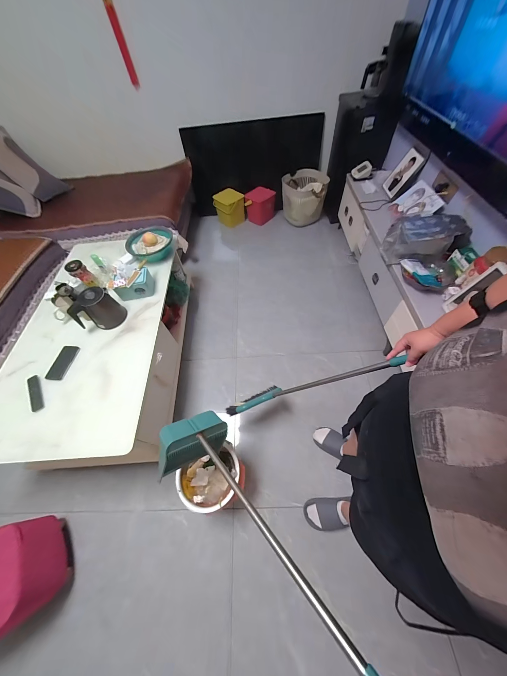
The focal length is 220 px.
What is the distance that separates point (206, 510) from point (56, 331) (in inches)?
40.90

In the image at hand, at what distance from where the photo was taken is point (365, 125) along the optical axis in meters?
1.955

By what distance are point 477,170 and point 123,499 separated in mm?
2387

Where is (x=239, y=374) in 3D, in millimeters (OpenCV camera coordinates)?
(-90, 226, 1399)

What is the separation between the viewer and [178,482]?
879 millimetres

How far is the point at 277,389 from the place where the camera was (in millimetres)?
1091

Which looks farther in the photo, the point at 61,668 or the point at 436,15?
the point at 436,15

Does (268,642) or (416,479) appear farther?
(268,642)

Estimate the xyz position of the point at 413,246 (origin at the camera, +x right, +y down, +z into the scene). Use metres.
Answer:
(0.832, -0.475, 1.161)

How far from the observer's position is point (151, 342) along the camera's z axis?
105.7 centimetres

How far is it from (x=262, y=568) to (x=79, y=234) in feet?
7.280

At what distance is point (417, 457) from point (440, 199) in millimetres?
1602

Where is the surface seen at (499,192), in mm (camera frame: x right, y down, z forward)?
(1211, -717, 1103)

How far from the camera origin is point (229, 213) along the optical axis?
2.157 meters

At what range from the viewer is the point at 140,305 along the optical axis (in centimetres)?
112.8

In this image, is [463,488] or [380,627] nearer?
[463,488]

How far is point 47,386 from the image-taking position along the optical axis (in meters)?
0.917

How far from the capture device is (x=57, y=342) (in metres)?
1.018

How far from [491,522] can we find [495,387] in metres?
0.095

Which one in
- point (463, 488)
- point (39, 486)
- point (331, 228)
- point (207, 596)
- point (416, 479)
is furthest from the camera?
point (331, 228)

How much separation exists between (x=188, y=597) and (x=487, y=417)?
4.261 ft

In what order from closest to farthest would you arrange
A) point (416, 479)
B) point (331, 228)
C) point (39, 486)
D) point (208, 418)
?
point (416, 479), point (208, 418), point (39, 486), point (331, 228)

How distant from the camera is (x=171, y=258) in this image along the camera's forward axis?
1348 mm
